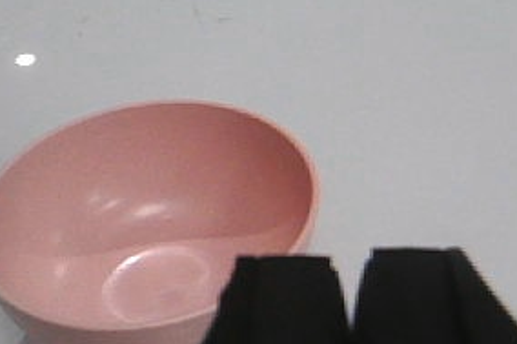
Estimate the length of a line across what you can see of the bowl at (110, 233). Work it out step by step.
Actual size ≈ 13.4 cm
Opposite edges: (26, 331), (250, 114)
Apparent size = √((250 − 26)² + (331 − 114)²) = 312 px
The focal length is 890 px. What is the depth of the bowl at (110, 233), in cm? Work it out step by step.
Depth = focal length × actual size / apparent size = 890 × 13.4 / 312 = 38.2 cm
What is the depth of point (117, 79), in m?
0.537
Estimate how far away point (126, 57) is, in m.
0.556
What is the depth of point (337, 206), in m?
0.439
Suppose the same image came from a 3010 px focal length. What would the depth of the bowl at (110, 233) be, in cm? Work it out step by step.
Depth = focal length × actual size / apparent size = 3010 × 13.4 / 312 = 129.3 cm
